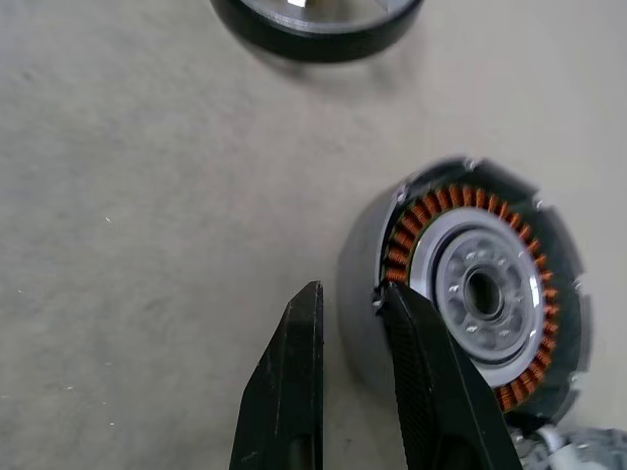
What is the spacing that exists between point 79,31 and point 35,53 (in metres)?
0.015

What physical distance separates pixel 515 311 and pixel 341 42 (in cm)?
10.3

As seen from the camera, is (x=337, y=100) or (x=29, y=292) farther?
(x=337, y=100)

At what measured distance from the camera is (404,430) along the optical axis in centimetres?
7.3

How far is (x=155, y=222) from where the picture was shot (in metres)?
0.114

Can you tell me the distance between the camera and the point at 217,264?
0.117 meters

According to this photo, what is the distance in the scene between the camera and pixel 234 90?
0.137 meters

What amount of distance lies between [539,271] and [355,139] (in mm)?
79

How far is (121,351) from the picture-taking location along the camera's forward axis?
0.101m

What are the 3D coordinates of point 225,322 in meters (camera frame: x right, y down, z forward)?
(-0.025, 0.025, 0.112)

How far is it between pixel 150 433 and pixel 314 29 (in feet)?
0.416

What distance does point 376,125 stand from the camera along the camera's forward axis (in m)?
0.156

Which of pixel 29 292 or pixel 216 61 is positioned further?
pixel 216 61

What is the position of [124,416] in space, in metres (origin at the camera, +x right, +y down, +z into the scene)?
(-0.046, 0.045, 0.097)

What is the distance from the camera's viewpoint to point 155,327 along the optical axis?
0.346ft

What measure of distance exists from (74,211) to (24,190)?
0.043 feet

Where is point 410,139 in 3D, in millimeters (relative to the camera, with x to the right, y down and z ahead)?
(39, -38, 160)

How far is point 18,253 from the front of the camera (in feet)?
0.327

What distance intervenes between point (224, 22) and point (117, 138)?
0.196ft

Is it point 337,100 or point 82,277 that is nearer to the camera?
point 82,277

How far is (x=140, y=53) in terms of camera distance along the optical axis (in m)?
0.128
